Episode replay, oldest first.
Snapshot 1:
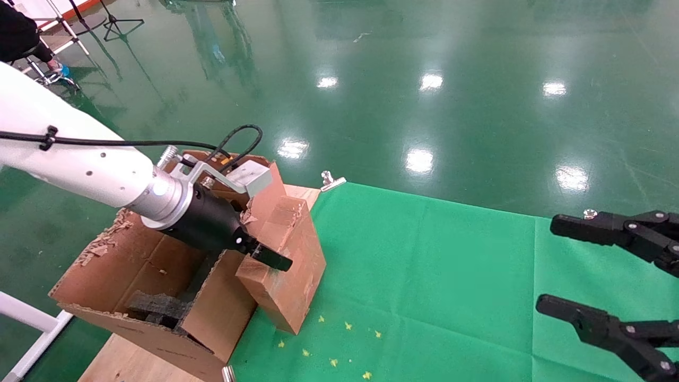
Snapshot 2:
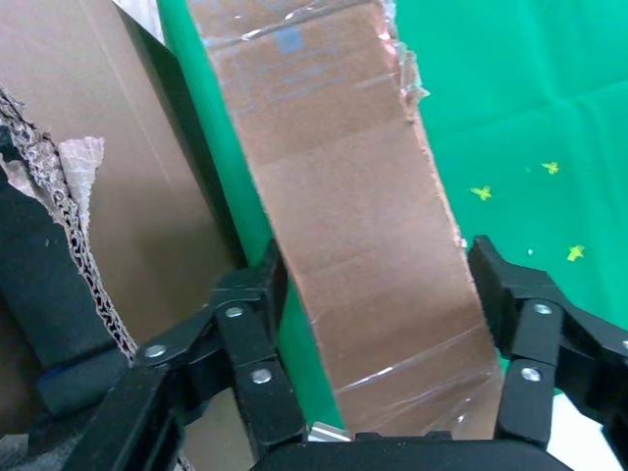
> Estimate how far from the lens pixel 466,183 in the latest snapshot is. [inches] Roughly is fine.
about 15 inches
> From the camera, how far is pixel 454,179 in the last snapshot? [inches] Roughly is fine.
about 15 inches
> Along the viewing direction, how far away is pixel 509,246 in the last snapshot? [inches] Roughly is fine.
about 15 inches
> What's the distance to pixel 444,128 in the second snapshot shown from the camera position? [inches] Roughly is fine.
about 15 inches
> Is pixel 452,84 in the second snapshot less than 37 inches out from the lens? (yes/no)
yes
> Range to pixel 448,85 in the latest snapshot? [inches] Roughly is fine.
about 15 inches
